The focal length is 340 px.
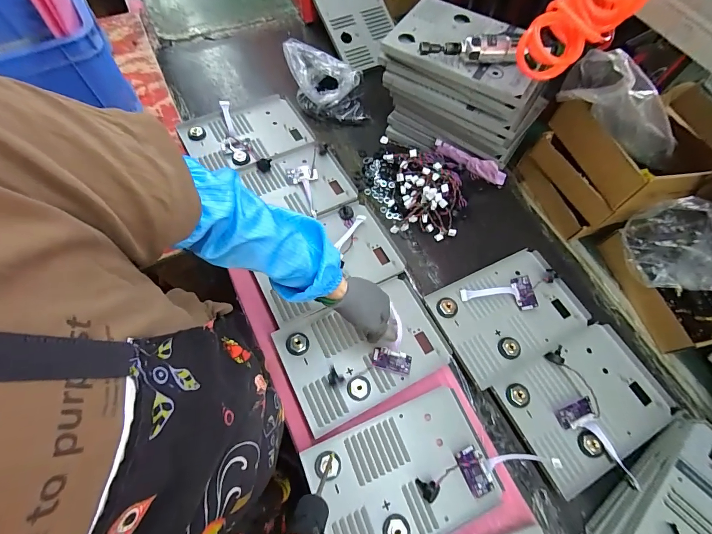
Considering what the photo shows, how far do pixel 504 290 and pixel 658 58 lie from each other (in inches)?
21.12

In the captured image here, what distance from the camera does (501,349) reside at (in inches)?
23.60

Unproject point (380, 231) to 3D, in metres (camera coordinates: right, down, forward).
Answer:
(0.050, -0.073, 0.703)

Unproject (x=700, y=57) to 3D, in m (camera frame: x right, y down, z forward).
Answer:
(0.458, -0.279, 0.456)

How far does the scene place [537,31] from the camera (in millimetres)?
447

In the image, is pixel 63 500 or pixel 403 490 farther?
pixel 403 490

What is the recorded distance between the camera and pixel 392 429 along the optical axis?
546 millimetres

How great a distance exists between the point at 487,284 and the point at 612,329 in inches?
9.54

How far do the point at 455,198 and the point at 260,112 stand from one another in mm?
520

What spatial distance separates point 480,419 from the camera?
56.9cm

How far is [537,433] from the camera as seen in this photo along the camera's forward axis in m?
0.547

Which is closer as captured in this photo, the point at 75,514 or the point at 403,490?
the point at 75,514

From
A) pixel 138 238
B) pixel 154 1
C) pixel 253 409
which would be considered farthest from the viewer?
pixel 154 1

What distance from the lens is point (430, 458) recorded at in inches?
20.85

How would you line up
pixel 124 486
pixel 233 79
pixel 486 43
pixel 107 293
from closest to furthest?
pixel 124 486, pixel 107 293, pixel 486 43, pixel 233 79

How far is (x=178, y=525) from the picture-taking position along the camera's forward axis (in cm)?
23.7

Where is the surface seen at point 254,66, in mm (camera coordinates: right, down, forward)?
(-270, -535, 915)

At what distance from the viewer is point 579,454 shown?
0.526 m

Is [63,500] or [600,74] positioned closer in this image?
[63,500]

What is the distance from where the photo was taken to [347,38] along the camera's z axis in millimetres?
914

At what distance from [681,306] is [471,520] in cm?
54.3

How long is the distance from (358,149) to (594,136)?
19.26 inches

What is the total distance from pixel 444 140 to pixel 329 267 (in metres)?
0.480
